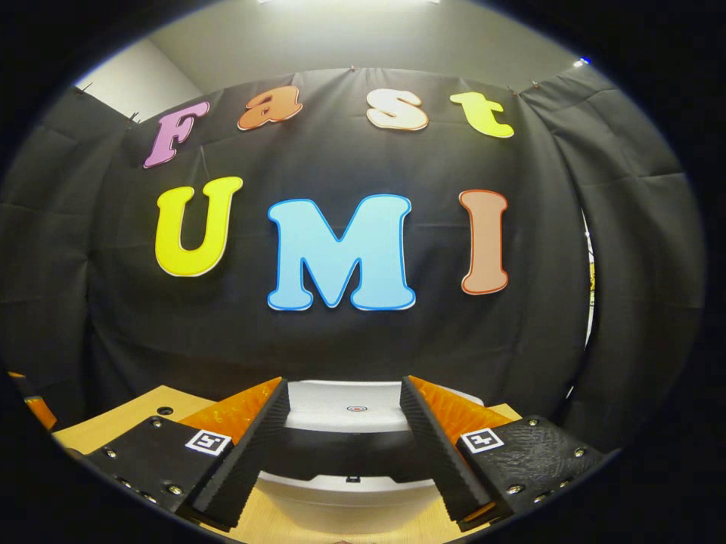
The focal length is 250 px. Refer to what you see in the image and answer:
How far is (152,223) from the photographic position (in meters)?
0.511

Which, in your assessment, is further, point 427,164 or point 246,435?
point 427,164

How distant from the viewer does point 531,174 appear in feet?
1.841

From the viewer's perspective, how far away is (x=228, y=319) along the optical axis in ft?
1.764

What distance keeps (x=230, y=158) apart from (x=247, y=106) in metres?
0.266

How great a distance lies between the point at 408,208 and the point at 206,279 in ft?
1.788

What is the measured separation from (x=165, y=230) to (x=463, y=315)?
2.846 feet

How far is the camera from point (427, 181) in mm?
559

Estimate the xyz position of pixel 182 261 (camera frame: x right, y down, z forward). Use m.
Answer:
(-0.479, -0.035, 0.515)

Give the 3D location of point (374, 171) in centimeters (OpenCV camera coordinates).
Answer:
(3.3, -28.2, 55.5)

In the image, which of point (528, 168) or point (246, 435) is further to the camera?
point (528, 168)

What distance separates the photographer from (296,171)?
0.547 metres

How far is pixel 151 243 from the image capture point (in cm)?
51.0

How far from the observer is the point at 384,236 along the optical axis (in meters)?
0.540

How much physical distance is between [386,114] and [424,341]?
72.3cm

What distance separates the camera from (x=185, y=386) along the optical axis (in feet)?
1.749

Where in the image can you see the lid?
(353,404)
